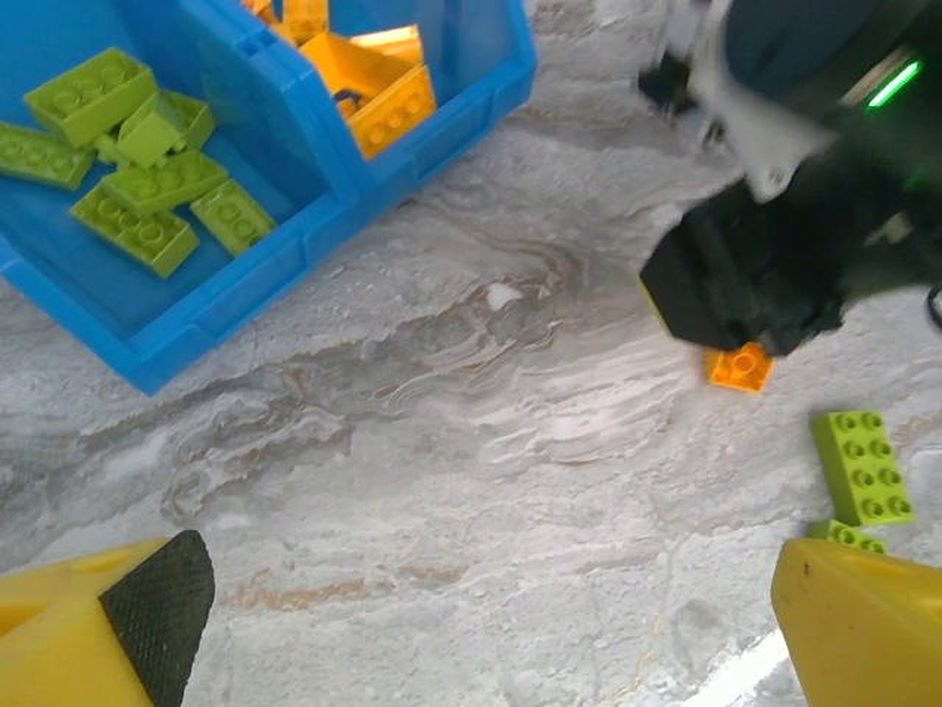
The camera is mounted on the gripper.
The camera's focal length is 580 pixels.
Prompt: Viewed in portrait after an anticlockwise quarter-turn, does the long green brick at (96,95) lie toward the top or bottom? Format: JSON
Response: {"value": "bottom"}

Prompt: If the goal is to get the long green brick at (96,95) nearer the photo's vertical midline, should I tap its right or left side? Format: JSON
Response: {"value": "left"}

